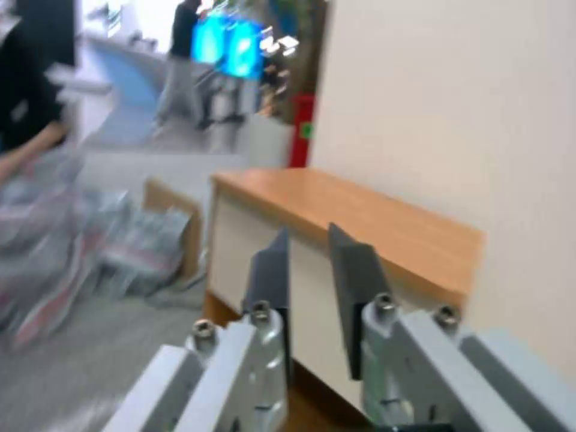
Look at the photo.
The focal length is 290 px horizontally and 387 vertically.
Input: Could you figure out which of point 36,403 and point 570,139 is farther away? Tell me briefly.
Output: It would be point 36,403.
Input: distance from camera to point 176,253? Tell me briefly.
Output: Depth: 105.3 centimetres.
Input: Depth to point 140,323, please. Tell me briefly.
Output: It's roughly 87.7 centimetres from the lens.
